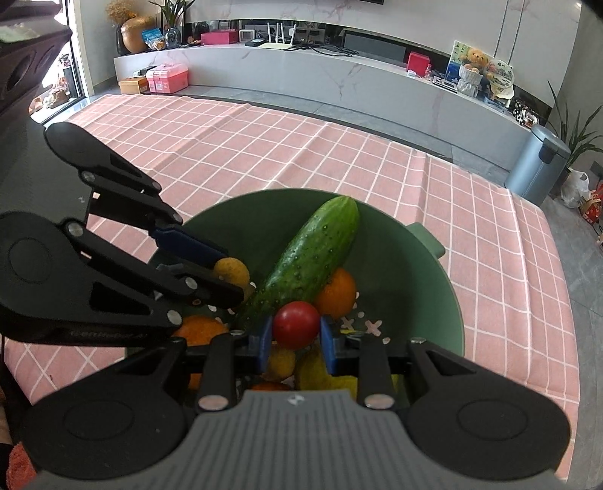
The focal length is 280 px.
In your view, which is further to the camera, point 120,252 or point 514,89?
point 514,89

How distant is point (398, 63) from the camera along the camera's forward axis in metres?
1.402

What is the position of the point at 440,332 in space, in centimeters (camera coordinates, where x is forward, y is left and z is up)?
(15.9, -8.8, -5.0)

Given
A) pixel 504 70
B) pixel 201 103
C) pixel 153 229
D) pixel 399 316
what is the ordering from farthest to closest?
1. pixel 504 70
2. pixel 201 103
3. pixel 399 316
4. pixel 153 229

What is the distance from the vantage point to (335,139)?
42.8 cm

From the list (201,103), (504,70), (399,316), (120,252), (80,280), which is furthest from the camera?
(504,70)

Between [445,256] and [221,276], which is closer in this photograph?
[221,276]

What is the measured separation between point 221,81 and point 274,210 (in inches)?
76.57

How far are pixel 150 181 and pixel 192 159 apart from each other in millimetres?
242

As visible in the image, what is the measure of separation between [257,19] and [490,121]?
165.7 cm

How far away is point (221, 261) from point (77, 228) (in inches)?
3.93

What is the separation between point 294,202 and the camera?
0.210 meters

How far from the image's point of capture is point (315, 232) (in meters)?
0.187

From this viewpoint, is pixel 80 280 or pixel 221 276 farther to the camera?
pixel 221 276

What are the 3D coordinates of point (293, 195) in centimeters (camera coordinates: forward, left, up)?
(20.6, 0.6, 4.3)

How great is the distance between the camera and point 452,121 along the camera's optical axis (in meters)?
1.295

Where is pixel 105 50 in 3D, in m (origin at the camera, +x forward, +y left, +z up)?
(1.694, 1.918, 1.999)

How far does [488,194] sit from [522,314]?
0.221 metres

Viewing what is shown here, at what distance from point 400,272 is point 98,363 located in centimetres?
26.2

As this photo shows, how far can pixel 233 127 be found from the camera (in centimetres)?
44.0

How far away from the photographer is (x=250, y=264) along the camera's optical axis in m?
0.231

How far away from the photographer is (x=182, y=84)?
5.570 ft

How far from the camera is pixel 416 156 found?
1.374ft
